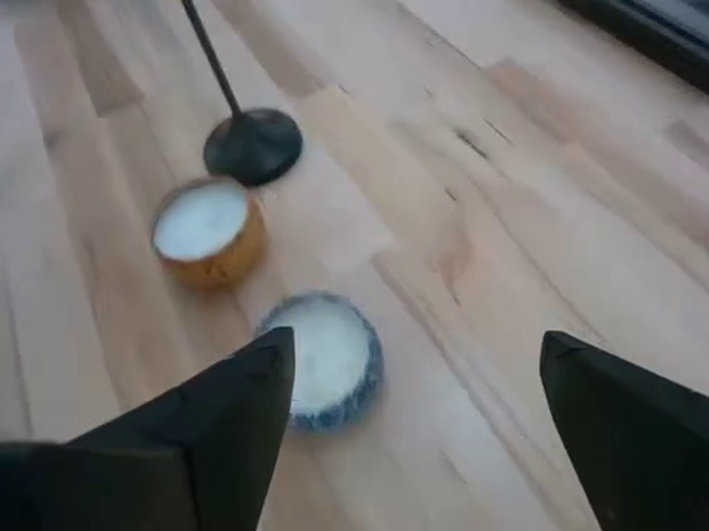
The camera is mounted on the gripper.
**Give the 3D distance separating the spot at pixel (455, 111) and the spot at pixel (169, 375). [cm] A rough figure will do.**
24 cm.

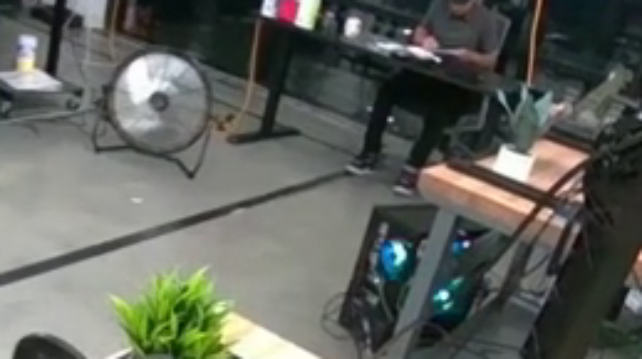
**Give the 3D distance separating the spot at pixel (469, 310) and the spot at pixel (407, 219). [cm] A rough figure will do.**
41 cm.

